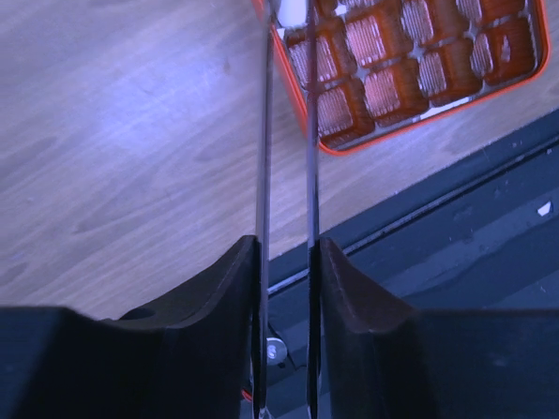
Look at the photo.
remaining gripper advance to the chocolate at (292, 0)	7.8 inches.
